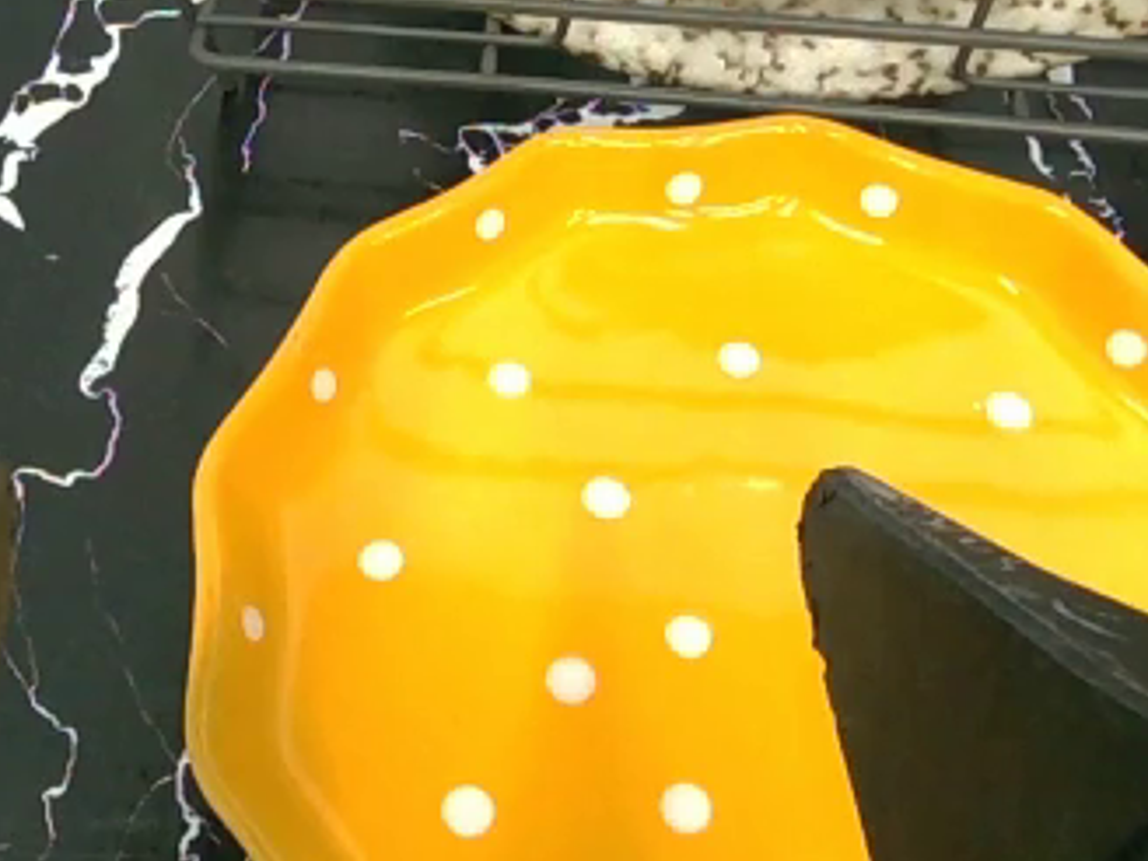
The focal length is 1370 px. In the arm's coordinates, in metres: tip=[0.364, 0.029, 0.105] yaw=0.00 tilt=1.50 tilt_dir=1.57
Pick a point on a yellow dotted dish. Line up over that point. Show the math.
Yellow dotted dish: at (509, 726)
Going straight down, the gripper lands at: (414, 766)
Gap right in the image ≈ 0.015 m
Gap up in the image ≈ 0.007 m
Image right, in the arm's axes = (cos(yaw), sin(yaw)) = (cos(0.00), sin(0.00)) = (1.000, 0.000)
Image up, in the arm's axes = (-sin(yaw), cos(yaw)) = (0.000, 1.000)
Move = gap right * image right + gap up * image up = 0.015 * (1.000, 0.000) + 0.007 * (0.000, 1.000) = (0.015, 0.007) m
Target = tip + move = (0.364, 0.029) + (0.015, 0.007) = (0.379, 0.036) m
Distance to move = sqrt(0.015^2 + 0.007^2) = 0.017 m
Lined up before moving (within 0.02 m)? 0.017 < 0.02, so yes
